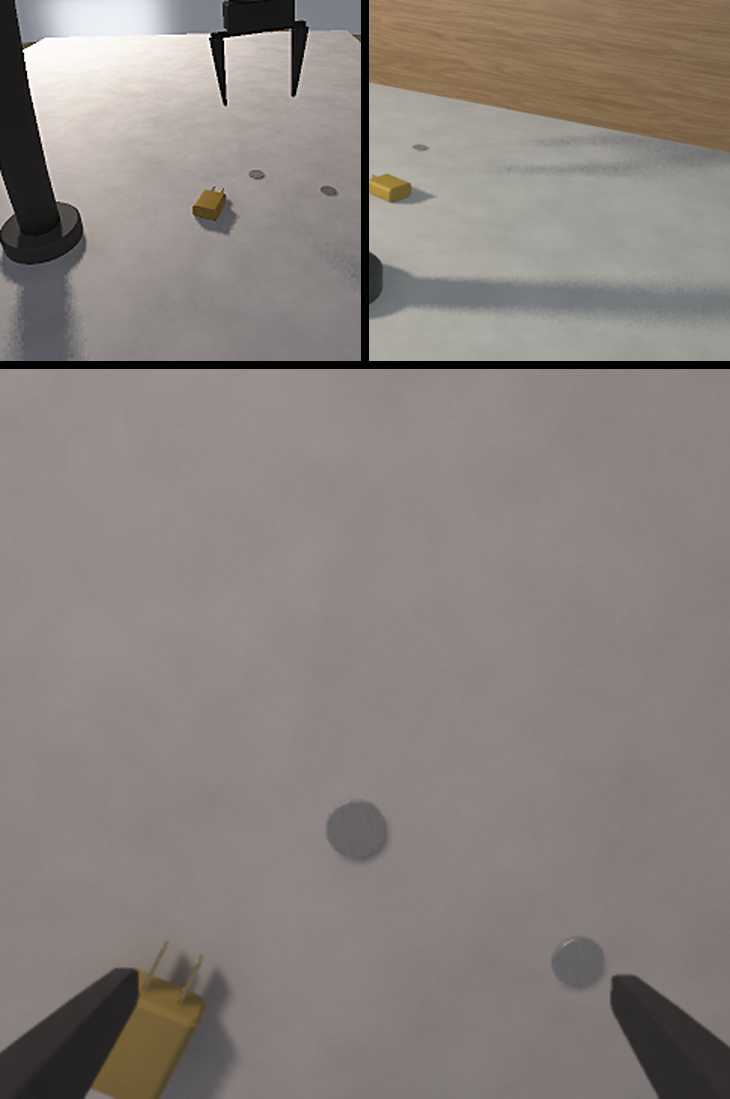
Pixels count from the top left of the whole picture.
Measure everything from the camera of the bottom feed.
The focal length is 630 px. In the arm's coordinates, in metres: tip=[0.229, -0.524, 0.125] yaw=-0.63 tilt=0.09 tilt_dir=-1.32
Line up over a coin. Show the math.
Coin: at (356, 828)
Spot straight below the gripper: (354, 805)
Offset right in the picture: about -0.001 m
Offset up in the picture: about -0.008 m
Picture right, in the arm's axes = (cos(yaw), sin(yaw)) = (cos(-0.63), sin(-0.63)) = (0.808, -0.589)
Picture up, in the arm's axes = (-sin(yaw), cos(yaw)) = (0.589, 0.808)
Move = offset right * picture right + offset up * picture up = -0.001 * (0.808, -0.589) + (-0.008) * (0.589, 0.808) = (-0.006, -0.006) m
Target = tip + move = (0.229, -0.524) + (-0.006, -0.006) = (0.223, -0.530) m
Length of the move = sqrt((-0.006)^2 + (-0.006)^2) = 0.008 m
Already lined up (within 0.02 m)? 0.008 < 0.02, so yes
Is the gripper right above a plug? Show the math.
Plug: at (152, 1037)
Spot straight below the gripper: (354, 805)
Offset right in the picture: about -0.068 m
Offset up in the picture: about -0.075 m
Picture right, in the arm's axes = (cos(yaw), sin(yaw)) = (cos(-0.63), sin(-0.63)) = (0.808, -0.589)
Picture up, in the arm's axes = (-sin(yaw), cos(yaw)) = (0.589, 0.808)
Move = offset right * picture right + offset up * picture up = -0.068 * (0.808, -0.589) + (-0.075) * (0.589, 0.808) = (-0.099, -0.021) m
Target = tip + move = (0.229, -0.524) + (-0.099, -0.021) = (0.130, -0.545) m
Length of the move = sqrt((-0.099)^2 + (-0.021)^2) = 0.101 m
Lined up (within 0.02 m)? 0.101 >= 0.02, so no
